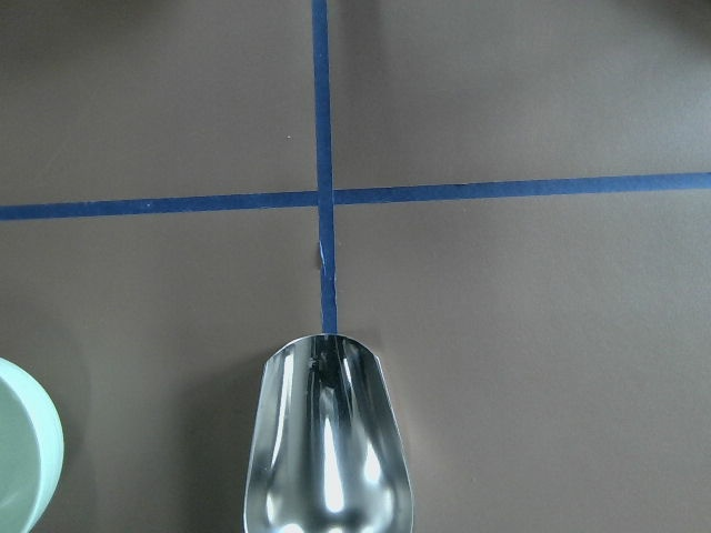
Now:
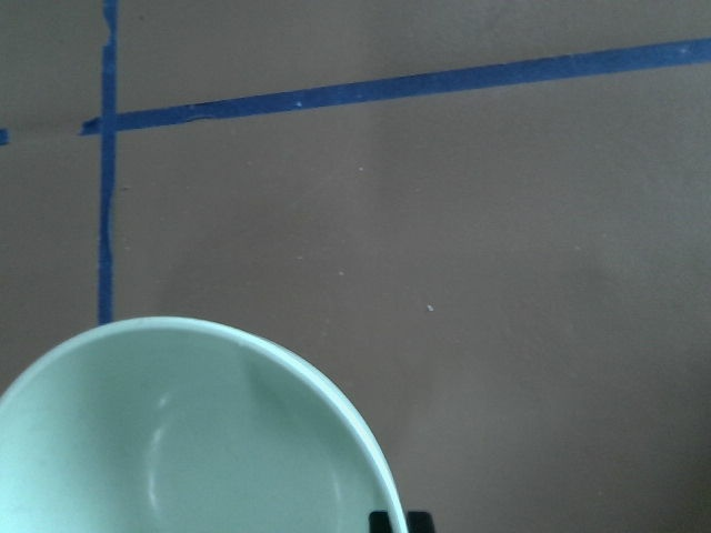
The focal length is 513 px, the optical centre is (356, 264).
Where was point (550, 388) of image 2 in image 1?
[69, 416]
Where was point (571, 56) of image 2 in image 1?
[84, 202]
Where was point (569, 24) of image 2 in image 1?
[83, 181]
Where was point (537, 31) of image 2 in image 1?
[64, 183]
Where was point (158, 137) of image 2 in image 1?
out of view
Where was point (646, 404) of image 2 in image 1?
[122, 424]
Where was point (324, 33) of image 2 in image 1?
out of view
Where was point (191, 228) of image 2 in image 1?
out of view
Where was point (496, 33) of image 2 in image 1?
[39, 182]
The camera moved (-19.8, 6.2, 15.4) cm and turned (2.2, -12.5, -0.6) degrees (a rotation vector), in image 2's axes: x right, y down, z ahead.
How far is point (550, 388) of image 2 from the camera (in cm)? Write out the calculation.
In image 1: (69, 416)
Lens distortion: small
With the camera's turn undone = (69, 416) rotated by (-2.2, 12.5, 0.6) degrees = (198, 421)
Shift in x = 198 - 550 = -352 px
Pixels from centre = 198 - 356 = -158 px
Depth = (focal length * move right - pixels from centre * move ahead) / shift = (513 * (-19.8) - (-158) * 15.4) / (-352) = (-10157.4 - (-2433.2)) / (-352) = -7724.2 / (-352) = 21.9 cm
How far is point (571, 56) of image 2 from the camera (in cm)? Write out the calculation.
In image 1: (84, 202)
Lens distortion: small
With the camera's turn undone = (84, 202) rotated by (-2.2, 12.5, 0.6) degrees = (216, 224)
Shift in x = 216 - 571 = -355 px
Pixels from centre = 216 - 356 = -140 px
Depth = (focal length * move right - pixels from centre * move ahead) / shift = (513 * (-19.8) - (-140) * 15.4) / (-355) = (-10157.4 - (-2156)) / (-355) = -8001.4 / (-355) = 22.5 cm
